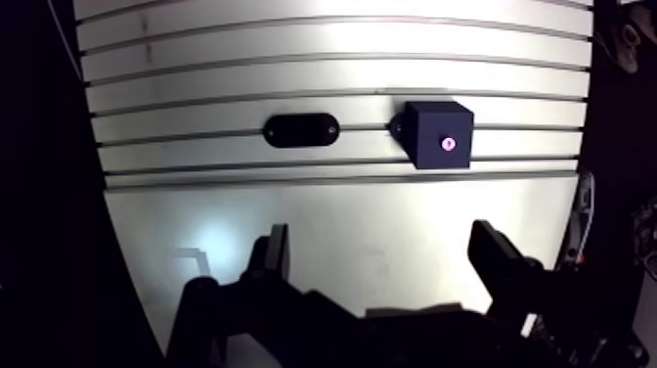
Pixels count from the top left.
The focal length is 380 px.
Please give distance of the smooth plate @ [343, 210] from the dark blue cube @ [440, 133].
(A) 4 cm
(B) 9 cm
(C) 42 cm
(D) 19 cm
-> D
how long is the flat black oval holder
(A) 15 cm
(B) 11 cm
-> B
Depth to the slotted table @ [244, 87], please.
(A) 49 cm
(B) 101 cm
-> A
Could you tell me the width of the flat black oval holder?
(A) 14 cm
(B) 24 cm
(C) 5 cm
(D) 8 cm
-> C
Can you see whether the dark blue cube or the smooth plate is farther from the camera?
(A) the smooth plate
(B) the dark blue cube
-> A
